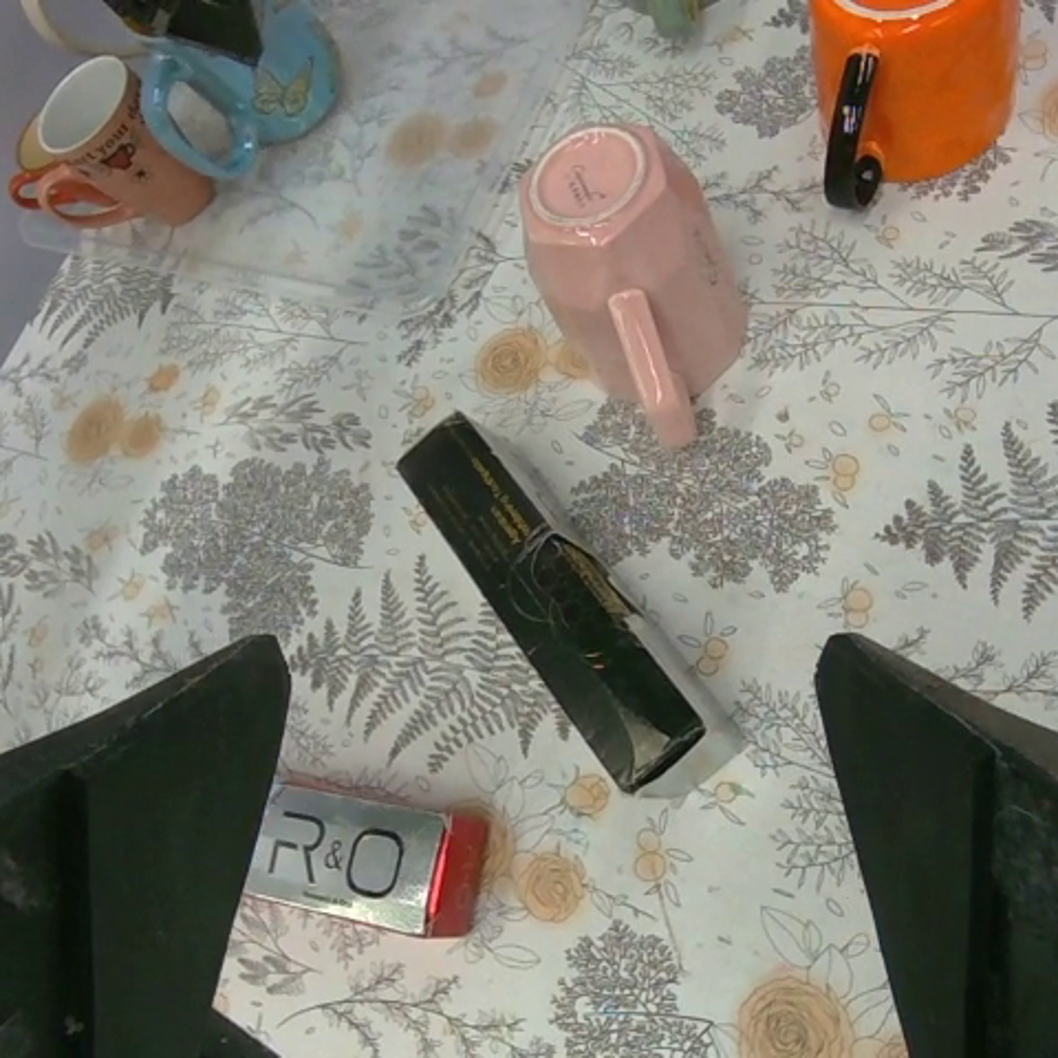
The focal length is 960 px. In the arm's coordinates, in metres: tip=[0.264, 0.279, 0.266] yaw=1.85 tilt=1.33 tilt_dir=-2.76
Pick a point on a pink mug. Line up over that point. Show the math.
Pink mug: at (627, 263)
Going straight down, the gripper lands at: (805, 845)
Error right in the picture ≈ -0.028 m
Error up in the picture ≈ 0.204 m
Picture right, in the arm's axes = (cos(yaw), sin(yaw)) = (cos(1.85), sin(1.85)) = (-0.276, 0.961)
Picture up, in the arm's axes = (-sin(yaw), cos(yaw)) = (-0.961, -0.276)
Move = error right × picture right + error up × picture up = -0.028 × (-0.276, 0.961) + 0.204 × (-0.961, -0.276) = (-0.188, -0.083) m
Goal = tip + move = (0.264, 0.279) + (-0.188, -0.083) = (0.076, 0.196) m
Distance to move = √((-0.188)² + (-0.083)²) = 0.206 m
Lined up to begin with (within 0.02 m)? 0.206 ≥ 0.02, so no
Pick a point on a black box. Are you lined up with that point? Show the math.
Black box: at (640, 706)
Going straight down, the gripper lands at: (805, 845)
Error right in the picture ≈ -0.047 m
Error up in the picture ≈ 0.046 m
Picture right, in the arm's axes = (cos(yaw), sin(yaw)) = (cos(1.85), sin(1.85)) = (-0.276, 0.961)
Picture up, in the arm's axes = (-sin(yaw), cos(yaw)) = (-0.961, -0.276)
Move = error right × picture right + error up × picture up = -0.047 × (-0.276, 0.961) + 0.046 × (-0.961, -0.276) = (-0.031, -0.058) m
Goal = tip + move = (0.264, 0.279) + (-0.031, -0.058) = (0.233, 0.221) m
Distance to move = √((-0.031)² + (-0.058)²) = 0.066 m
Lined up (within 0.02 m)? 0.066 ≥ 0.02, so no
